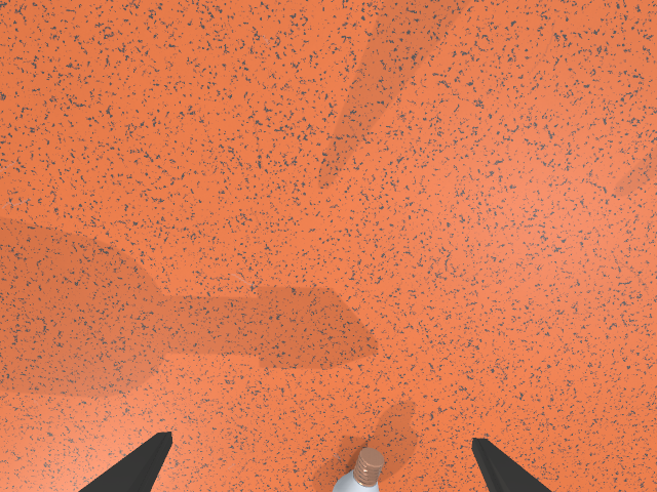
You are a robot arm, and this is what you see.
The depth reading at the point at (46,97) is 171 millimetres.
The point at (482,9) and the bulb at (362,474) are 197 millimetres apart.
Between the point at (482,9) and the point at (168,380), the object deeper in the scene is the point at (168,380).
